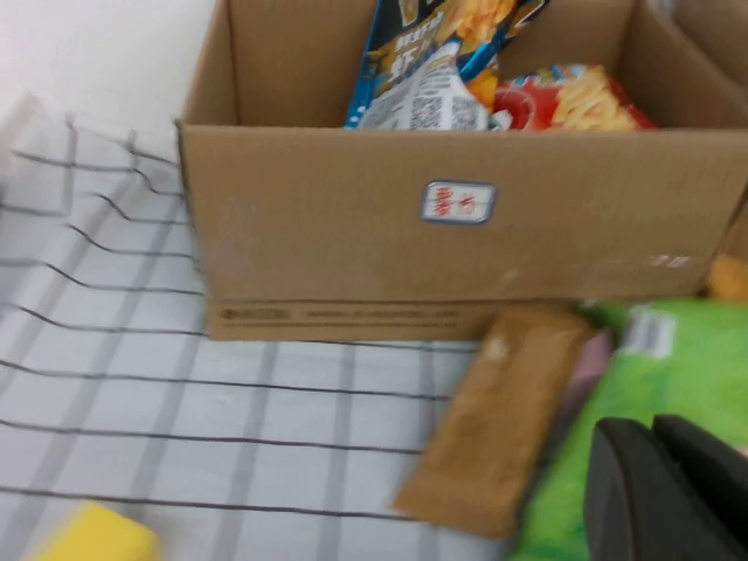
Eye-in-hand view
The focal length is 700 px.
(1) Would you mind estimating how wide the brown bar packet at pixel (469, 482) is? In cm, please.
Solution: 5.1 centimetres or so.
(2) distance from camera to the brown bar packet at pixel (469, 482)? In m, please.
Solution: It's 0.344 metres away.
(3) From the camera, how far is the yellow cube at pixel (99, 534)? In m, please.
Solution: That's 0.298 metres.
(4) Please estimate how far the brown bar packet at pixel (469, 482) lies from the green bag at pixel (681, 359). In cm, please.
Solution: Just about 11.9 centimetres.
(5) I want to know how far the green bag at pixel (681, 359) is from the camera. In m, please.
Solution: Its depth is about 0.344 metres.
